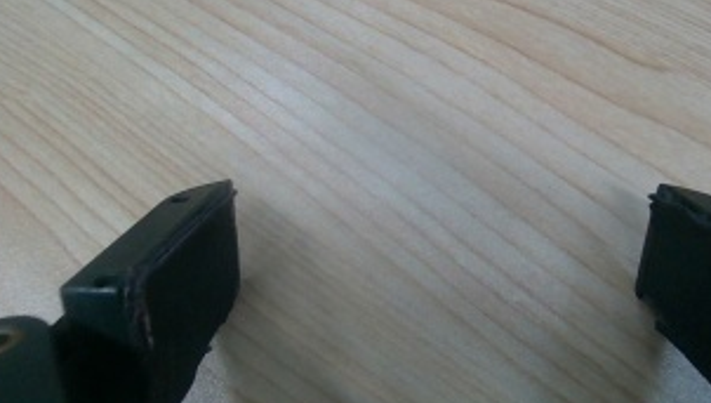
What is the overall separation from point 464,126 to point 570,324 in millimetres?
51

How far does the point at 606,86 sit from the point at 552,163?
0.028 m

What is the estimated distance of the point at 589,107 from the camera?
0.400 feet

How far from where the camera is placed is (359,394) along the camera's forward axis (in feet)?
0.324

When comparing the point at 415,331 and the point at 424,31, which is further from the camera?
the point at 424,31

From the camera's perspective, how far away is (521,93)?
0.411 feet

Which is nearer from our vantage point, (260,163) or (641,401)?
(641,401)

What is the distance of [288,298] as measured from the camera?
0.108m

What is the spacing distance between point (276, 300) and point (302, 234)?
1.5 cm

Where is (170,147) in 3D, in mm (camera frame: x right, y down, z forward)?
(-45, -13, 127)

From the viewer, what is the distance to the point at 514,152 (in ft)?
0.388

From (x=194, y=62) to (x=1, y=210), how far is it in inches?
2.25

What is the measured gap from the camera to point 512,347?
10.0 cm

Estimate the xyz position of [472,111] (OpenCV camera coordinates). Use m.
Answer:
(0.029, -0.022, 0.124)

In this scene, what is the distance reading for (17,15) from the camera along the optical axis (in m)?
0.150

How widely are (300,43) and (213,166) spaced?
4.1 centimetres

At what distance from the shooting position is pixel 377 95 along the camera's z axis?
128 millimetres

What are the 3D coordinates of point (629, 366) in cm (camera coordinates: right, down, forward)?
(5.3, 3.2, 9.6)

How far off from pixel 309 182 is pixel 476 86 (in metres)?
0.049

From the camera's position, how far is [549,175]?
0.377 ft
